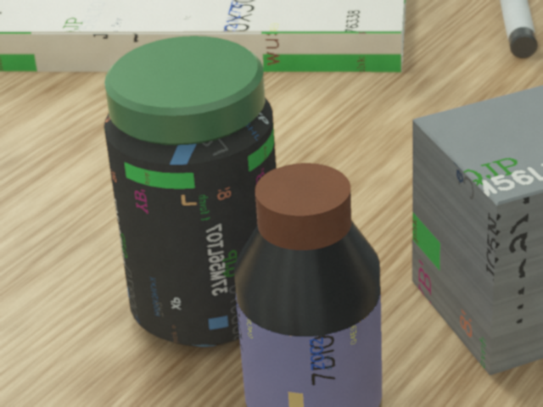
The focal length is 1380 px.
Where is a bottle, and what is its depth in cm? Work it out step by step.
Pixel: (309, 296)
Endpoints: (235, 286), (380, 284)
Size in pixels = sqrt((380 - 235)^2 + (286 - 284)^2) = 145 px
True size ≈ 4.7 cm
Depth = focal length * true size / size in pixels = 1380 * 4.7 / 145 = 44.7 cm
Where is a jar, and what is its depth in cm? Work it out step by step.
Pixel: (187, 179)
Endpoints: (176, 36), (220, 344)
Size in pixels = sqrt((220 - 176)^2 + (344 - 36)^2) = 311 px
True size ≈ 11.6 cm
Depth = focal length * true size / size in pixels = 1380 * 11.6 / 311 = 51.5 cm
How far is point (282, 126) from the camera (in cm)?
65.9
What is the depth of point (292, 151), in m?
0.640
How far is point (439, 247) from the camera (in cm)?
51.7
